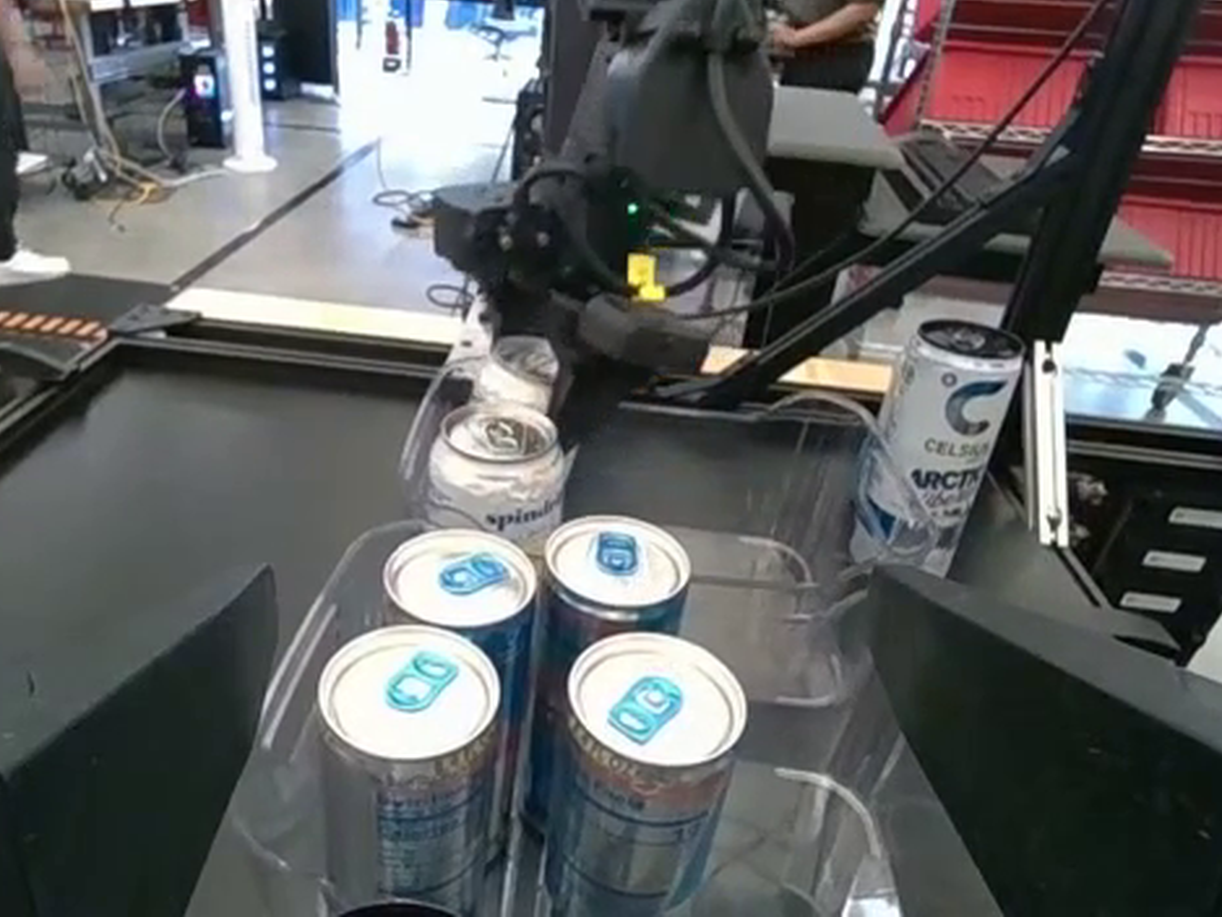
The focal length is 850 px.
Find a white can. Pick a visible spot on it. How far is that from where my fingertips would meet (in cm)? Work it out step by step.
Where the fingertips would meet: at (588, 605), depth ≈ 11.0 cm
White can: at (493, 462), depth ≈ 38.9 cm
Ahead = object depth − fingertip depth = 38.9 − 11.0 = 27.9 cm
Right of the fingertips ≈ -1.7 cm
Down from the fingertips ≈ -1.7 cm
Distance = √(ahead² + right² + down²) = √(27.9² + (-1.7)² + (-1.7)²) = 28.0 cm
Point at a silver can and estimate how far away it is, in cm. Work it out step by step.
Location: (655, 722)
Edge pixels: (568, 768), (725, 788)
Apparent span = √((725 − 568)² + (788 − 768)²) = 158 px
True span ≈ 4.5 cm
Distance = focal length × true span / apparent span = 850 × 4.5 / 158 = 24.2 cm
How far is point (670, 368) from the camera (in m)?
0.393
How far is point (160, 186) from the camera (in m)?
4.484
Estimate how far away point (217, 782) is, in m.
0.090
